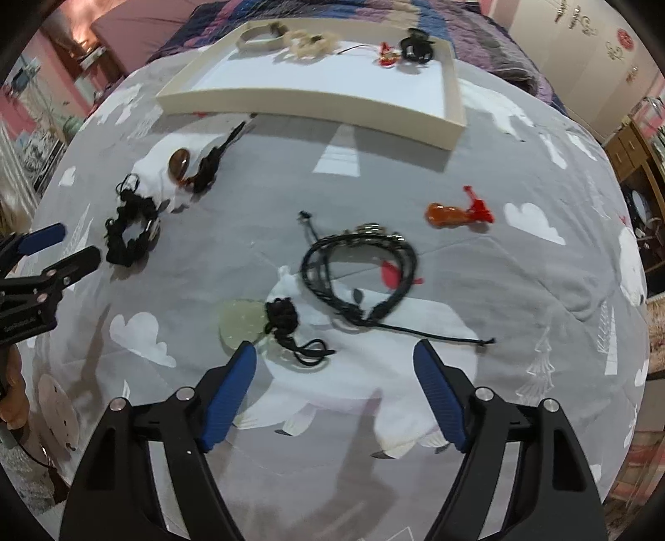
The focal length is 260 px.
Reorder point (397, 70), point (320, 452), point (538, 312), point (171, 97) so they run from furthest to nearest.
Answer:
1. point (397, 70)
2. point (171, 97)
3. point (538, 312)
4. point (320, 452)

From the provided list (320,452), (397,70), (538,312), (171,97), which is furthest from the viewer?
(397,70)

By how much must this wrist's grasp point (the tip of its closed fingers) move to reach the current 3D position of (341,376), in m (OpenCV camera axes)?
(0.004, 0.026, 0.017)

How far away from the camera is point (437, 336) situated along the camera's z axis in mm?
152

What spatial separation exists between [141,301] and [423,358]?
0.198 m

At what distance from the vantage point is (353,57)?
0.243 metres

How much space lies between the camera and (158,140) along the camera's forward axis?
0.676 ft

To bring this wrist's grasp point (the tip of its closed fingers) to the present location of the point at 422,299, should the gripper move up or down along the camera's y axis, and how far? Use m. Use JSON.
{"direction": "up", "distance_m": 0.020}

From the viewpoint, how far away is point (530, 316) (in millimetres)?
155

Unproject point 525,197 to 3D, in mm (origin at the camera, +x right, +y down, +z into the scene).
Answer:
(183, -72, 185)

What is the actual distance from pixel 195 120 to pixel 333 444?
32.0 centimetres

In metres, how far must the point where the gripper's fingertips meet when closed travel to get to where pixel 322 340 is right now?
0.024

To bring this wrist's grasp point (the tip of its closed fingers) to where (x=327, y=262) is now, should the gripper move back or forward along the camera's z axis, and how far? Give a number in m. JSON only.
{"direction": "forward", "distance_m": 0.033}

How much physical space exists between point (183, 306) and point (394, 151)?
204 millimetres

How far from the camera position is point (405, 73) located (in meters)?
0.233

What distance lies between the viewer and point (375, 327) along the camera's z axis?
0.507ft

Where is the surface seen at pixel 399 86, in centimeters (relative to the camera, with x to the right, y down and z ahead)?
(7.4, -20.8, 22.3)

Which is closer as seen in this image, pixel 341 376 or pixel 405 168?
pixel 341 376

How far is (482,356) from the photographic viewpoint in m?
0.148

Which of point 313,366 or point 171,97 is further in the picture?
point 171,97

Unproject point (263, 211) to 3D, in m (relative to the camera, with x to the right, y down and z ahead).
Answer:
(-0.050, -0.045, 0.177)

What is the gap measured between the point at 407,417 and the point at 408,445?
0.066ft

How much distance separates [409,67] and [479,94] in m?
0.098

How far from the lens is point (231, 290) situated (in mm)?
161

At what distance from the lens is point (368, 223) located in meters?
0.174

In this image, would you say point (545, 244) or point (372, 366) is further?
point (545, 244)

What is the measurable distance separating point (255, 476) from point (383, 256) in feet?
0.572
